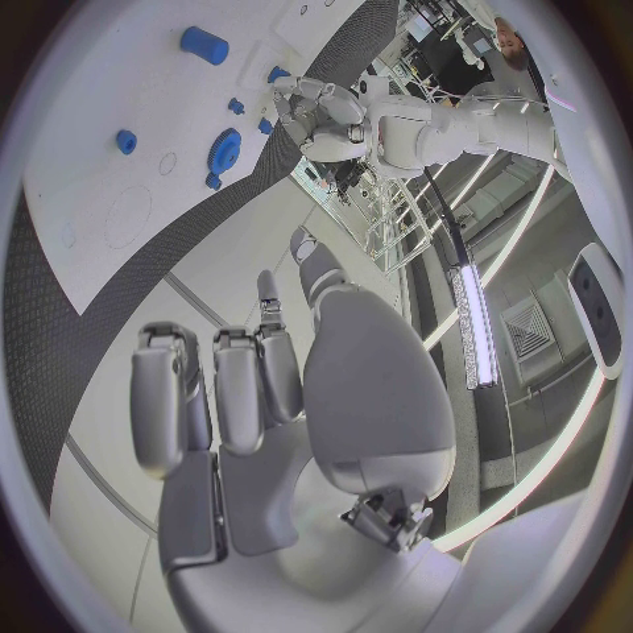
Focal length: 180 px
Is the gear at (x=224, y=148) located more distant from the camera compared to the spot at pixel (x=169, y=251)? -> No.
